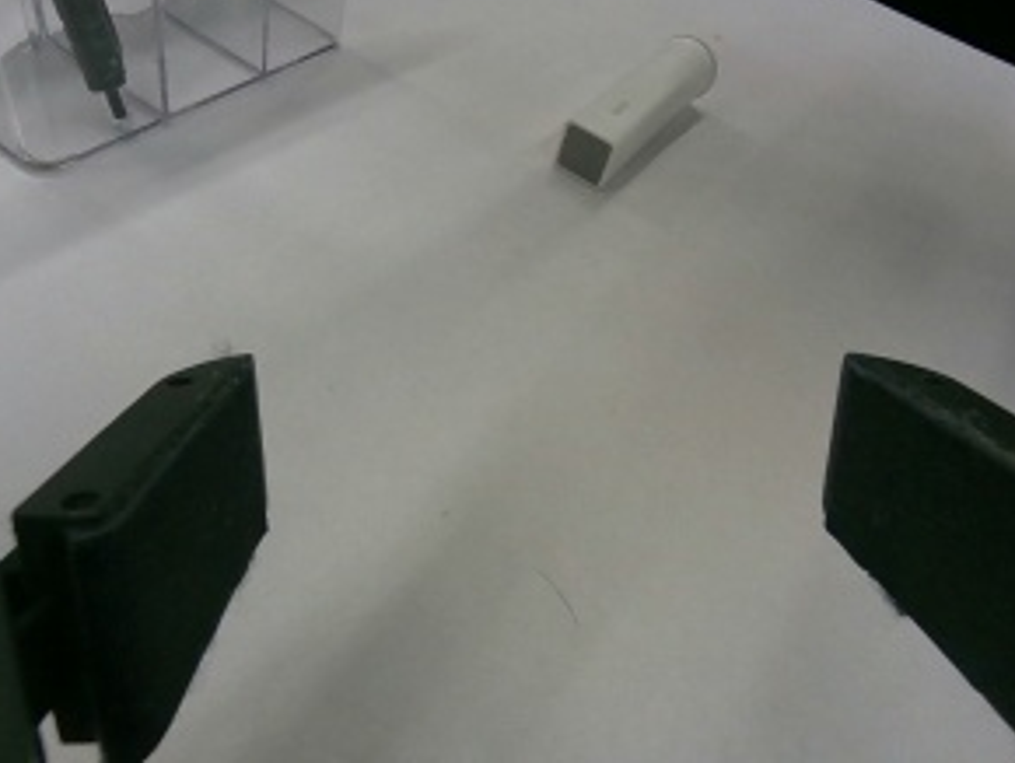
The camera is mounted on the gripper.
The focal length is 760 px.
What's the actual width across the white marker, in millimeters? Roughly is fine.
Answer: 24 mm
